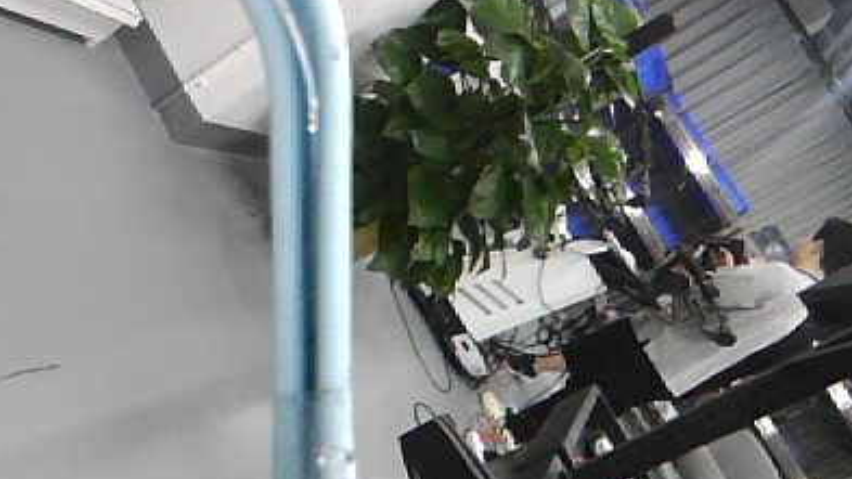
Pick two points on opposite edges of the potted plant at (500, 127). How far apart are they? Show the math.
True size ~ 74.7 cm
Endpoints: (435, 3), (552, 226)
Size in the image = sqrt((552 - 435)**2 + (226 - 3)**2) = 252 px
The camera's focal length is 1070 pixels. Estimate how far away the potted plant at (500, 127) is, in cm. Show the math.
Depth = focal length * true size / size in the image = 1070 * 74.7 / 252 = 317.2 cm
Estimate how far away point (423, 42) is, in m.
3.162
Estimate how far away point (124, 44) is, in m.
3.133
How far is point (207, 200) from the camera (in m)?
3.089
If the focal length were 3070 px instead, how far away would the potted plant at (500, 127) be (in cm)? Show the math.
Depth = focal length * true size / size in the image = 3070 * 74.7 / 252 = 910.0 cm
